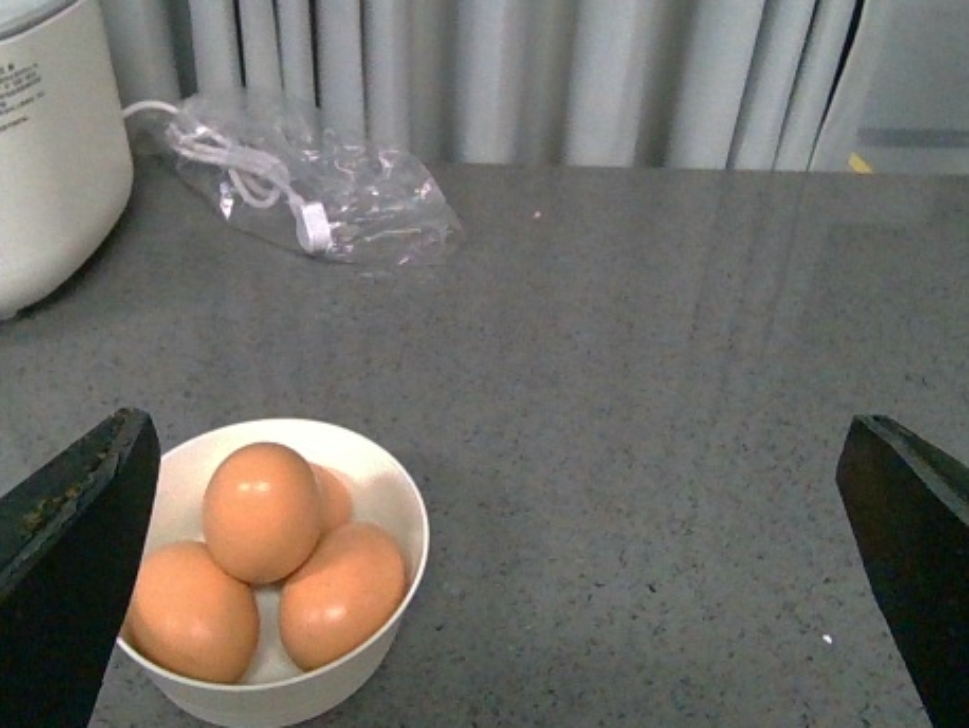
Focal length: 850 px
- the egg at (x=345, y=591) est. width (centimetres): 3.3
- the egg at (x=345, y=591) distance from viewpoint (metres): 0.288
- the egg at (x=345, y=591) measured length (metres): 0.051
